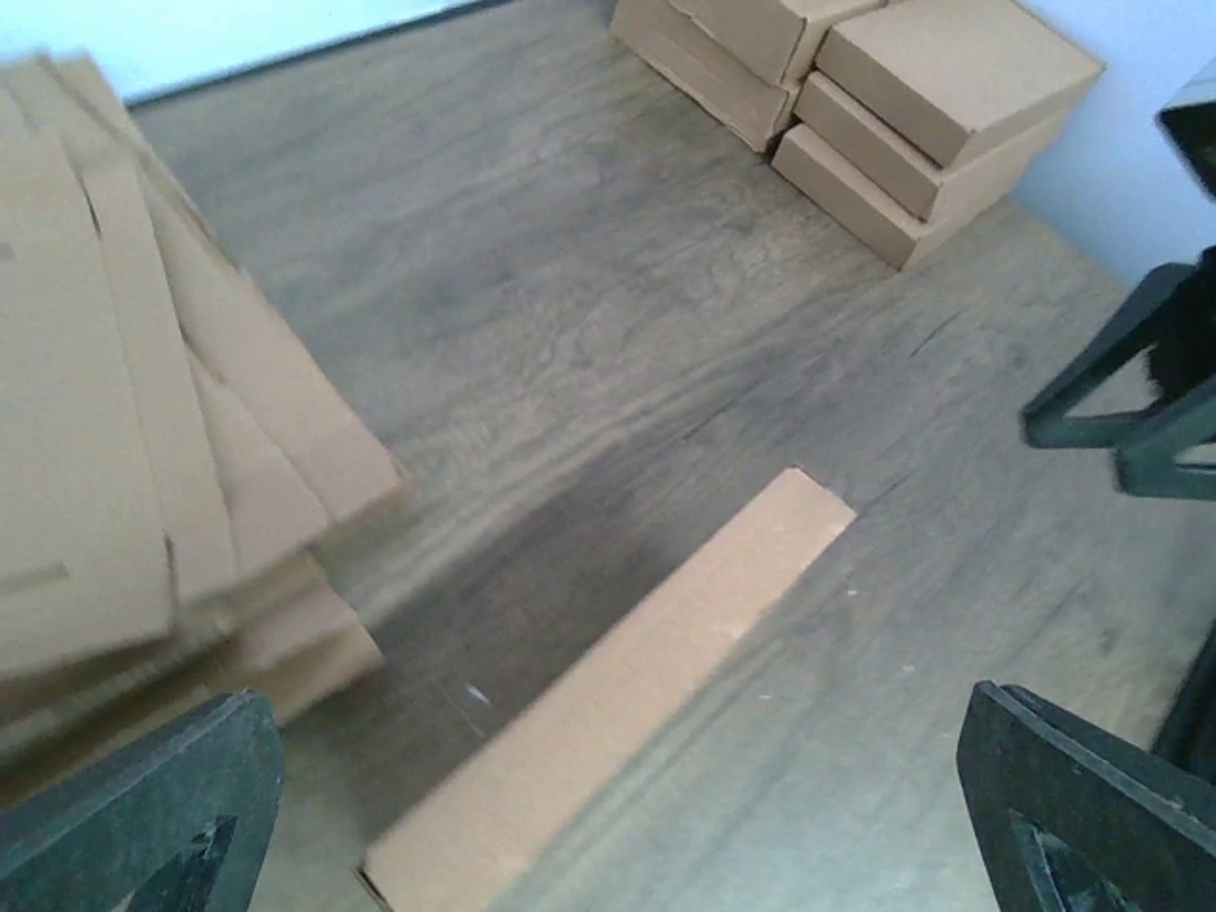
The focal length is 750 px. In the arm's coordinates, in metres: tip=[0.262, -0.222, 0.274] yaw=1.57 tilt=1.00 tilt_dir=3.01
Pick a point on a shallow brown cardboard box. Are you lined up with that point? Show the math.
Shallow brown cardboard box: pixel (475, 835)
Where the gripper would land if lowered straight down: (529, 832)
Gap right in the picture ≈ -0.014 m
Gap up in the picture ≈ -0.001 m
Picture right, in the arm's axes = (cos(yaw), sin(yaw)) = (cos(1.57), sin(1.57)) = (0.001, 1.000)
Picture up, in the arm's axes = (-sin(yaw), cos(yaw)) = (-1.000, 0.001)
Move = gap right × picture right + gap up × picture up = -0.014 × (0.001, 1.000) + (-0.001) × (-1.000, 0.001) = (0.001, -0.014) m
Goal = tip + move = (0.262, -0.222) + (0.001, -0.014) = (0.263, -0.236) m
Distance to move = √(0.001² + (-0.014)²) = 0.014 m
Lined up (within 0.02 m)? 0.014 < 0.02, so yes
